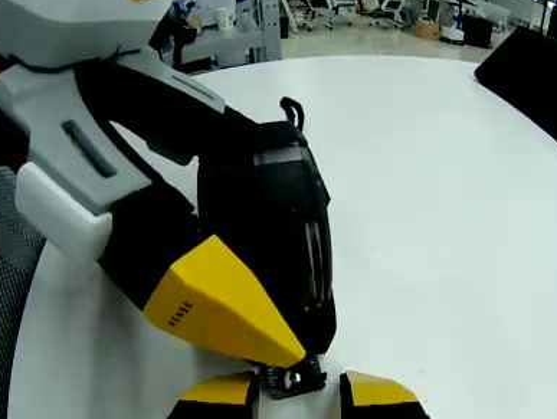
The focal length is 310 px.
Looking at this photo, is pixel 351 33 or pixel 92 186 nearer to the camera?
pixel 92 186

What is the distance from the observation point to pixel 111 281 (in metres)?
0.171

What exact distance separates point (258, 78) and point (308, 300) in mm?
367

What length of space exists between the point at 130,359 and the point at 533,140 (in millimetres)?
432

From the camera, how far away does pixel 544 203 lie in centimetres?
19.0

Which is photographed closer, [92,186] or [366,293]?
[92,186]

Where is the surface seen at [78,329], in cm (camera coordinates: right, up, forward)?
(-12.2, -7.0, 14.6)

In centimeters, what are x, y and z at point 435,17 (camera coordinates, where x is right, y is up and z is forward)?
(236.3, 302.0, 359.6)

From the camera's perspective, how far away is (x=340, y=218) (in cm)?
19.4

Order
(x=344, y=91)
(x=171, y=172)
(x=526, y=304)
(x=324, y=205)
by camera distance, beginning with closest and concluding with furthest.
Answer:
1. (x=324, y=205)
2. (x=526, y=304)
3. (x=171, y=172)
4. (x=344, y=91)

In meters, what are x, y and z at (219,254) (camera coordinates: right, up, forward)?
(-0.016, -0.012, 0.082)

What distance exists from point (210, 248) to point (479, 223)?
18.7cm

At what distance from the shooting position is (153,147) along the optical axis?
15.1 centimetres

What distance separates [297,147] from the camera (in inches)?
4.03

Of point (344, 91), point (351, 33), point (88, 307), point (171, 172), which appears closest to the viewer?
point (88, 307)

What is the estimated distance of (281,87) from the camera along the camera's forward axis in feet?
1.196

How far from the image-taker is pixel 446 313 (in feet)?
0.454

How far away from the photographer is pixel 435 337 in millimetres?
130

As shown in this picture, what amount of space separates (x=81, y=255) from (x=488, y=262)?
8.06 inches

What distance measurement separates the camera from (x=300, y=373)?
11.4 centimetres

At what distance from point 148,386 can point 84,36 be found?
6.03 inches

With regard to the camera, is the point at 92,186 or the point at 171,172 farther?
the point at 171,172

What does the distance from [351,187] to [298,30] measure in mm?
4462
